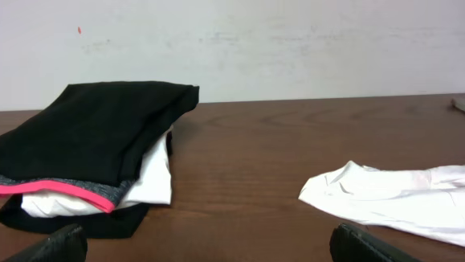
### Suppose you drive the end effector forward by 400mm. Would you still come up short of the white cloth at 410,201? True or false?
False.

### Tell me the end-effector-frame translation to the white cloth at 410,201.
Go 245mm right, 127mm down and 182mm forward.

